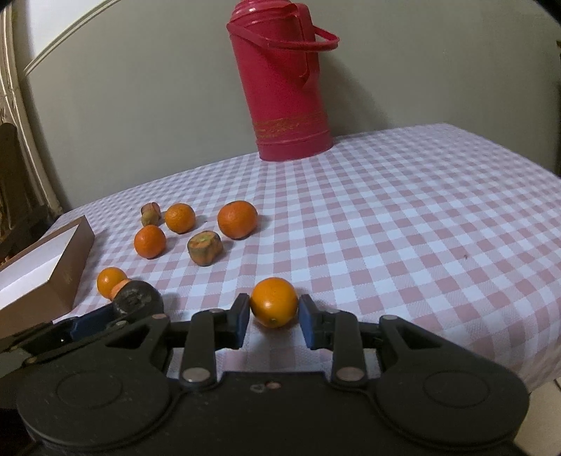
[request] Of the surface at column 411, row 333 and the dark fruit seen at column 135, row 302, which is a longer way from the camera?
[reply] The dark fruit seen at column 135, row 302
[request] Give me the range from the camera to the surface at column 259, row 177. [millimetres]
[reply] 411 millimetres
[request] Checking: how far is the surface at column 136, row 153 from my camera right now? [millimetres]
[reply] 592 millimetres
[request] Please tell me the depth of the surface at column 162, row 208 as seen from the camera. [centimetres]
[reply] 40.5 centimetres
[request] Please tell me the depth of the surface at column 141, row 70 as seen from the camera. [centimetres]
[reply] 47.8 centimetres
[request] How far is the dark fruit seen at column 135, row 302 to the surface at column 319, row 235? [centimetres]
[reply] 16.6 centimetres
